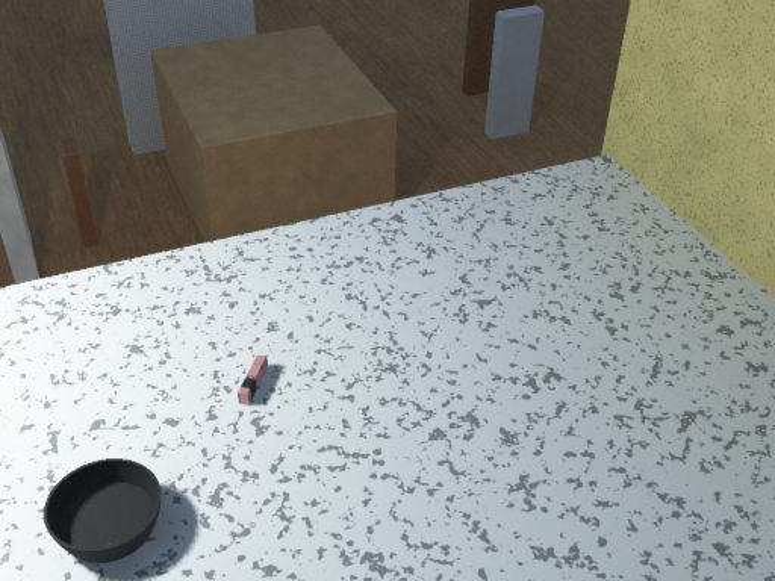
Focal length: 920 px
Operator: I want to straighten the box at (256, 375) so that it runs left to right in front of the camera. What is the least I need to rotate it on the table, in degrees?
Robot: 76°
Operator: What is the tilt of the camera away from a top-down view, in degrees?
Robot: 51°
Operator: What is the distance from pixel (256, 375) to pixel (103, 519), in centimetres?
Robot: 18.3 cm
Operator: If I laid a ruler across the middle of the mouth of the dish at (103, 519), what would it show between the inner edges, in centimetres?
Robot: 8.2 cm
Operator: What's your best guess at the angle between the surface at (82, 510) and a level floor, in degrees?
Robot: 0°
